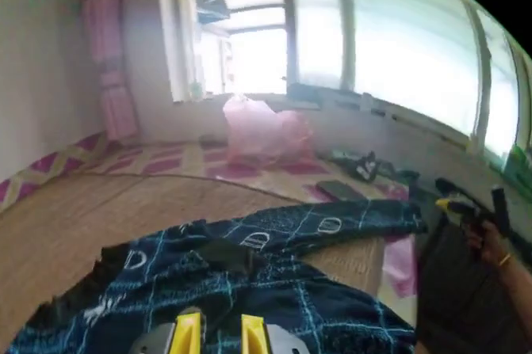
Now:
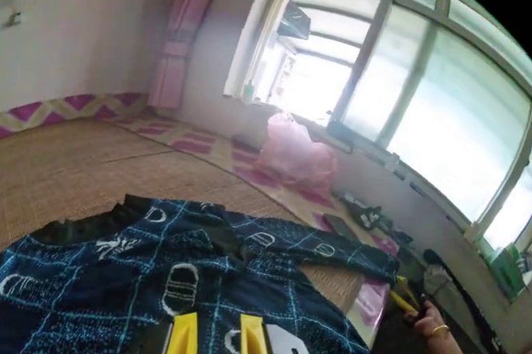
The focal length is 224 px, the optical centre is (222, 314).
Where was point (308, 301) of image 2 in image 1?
[327, 300]
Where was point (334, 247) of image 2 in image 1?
[339, 218]
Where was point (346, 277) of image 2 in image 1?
[364, 248]
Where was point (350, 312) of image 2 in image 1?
[380, 290]
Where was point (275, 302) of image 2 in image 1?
[289, 315]
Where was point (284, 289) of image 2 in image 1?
[294, 294]
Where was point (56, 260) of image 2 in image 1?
[53, 344]
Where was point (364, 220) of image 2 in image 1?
[362, 173]
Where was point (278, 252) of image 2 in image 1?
[277, 249]
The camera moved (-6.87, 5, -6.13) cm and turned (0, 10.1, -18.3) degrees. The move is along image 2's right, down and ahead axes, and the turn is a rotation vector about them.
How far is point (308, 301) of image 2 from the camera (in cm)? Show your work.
Match in image 1: (327, 300)
Lens distortion: too large to triangulate
Estimated depth ≈ 45.7 cm
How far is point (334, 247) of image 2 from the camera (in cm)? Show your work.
Match in image 1: (339, 218)
Lens distortion: too large to triangulate
Estimated depth ≈ 64.1 cm
